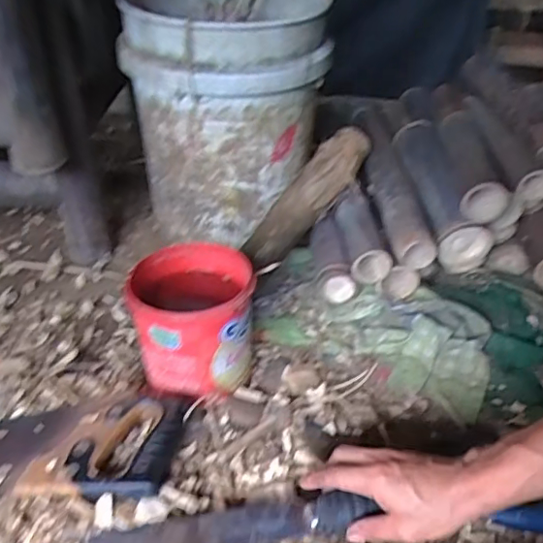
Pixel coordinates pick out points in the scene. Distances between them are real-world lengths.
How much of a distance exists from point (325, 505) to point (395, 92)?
203.1 centimetres

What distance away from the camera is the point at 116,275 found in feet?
2.790

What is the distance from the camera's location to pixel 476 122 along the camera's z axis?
2.834ft

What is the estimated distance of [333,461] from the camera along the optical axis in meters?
0.510

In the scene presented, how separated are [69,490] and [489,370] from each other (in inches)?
20.43

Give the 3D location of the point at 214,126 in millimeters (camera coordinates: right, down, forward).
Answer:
(-76, -195, 734)

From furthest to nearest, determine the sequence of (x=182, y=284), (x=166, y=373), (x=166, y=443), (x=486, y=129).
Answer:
(x=486, y=129), (x=182, y=284), (x=166, y=373), (x=166, y=443)

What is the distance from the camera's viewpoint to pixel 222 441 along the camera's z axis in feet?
1.986

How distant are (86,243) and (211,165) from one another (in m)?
0.246

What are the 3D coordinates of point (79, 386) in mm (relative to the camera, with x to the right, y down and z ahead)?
(-233, 139, 653)

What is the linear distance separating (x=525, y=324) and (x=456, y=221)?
0.628 feet

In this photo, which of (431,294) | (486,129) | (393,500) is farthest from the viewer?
(486,129)

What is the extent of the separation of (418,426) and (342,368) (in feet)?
0.398

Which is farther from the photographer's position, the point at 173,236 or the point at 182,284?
the point at 173,236

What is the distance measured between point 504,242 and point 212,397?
543mm

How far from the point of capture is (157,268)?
66.7 centimetres

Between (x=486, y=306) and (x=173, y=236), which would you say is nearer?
(x=486, y=306)

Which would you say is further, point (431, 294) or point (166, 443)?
point (431, 294)

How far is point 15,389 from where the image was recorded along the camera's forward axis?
636 millimetres

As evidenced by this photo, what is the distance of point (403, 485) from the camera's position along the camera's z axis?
451mm

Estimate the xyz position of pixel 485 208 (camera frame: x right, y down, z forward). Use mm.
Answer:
(289, -85, 740)

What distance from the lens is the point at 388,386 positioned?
690mm

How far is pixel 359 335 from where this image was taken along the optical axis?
743 millimetres
